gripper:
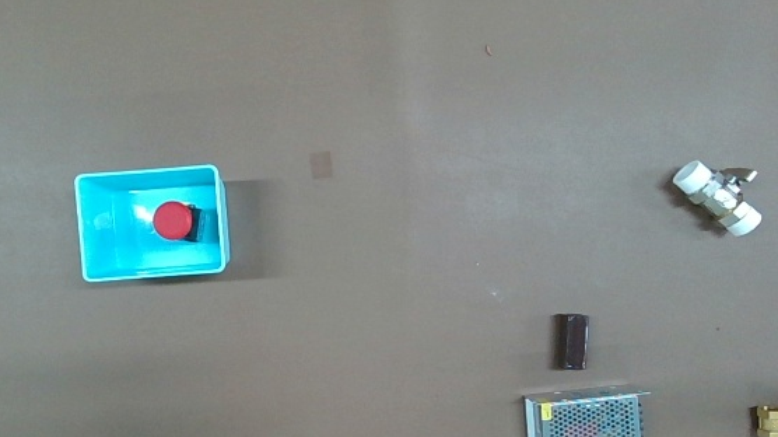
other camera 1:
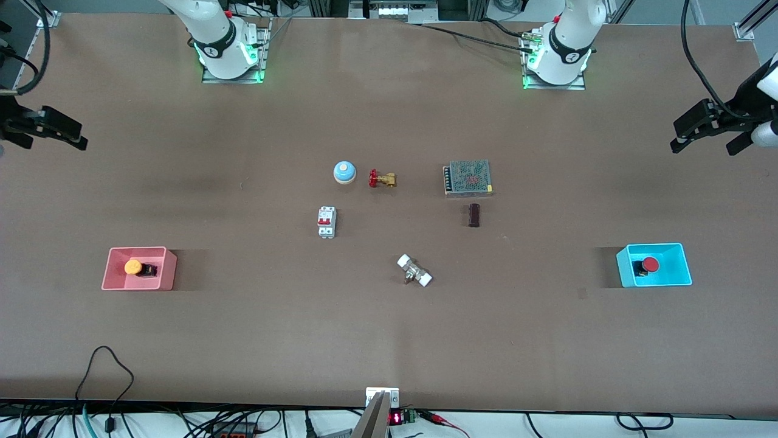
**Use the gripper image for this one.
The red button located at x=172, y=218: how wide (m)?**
0.040

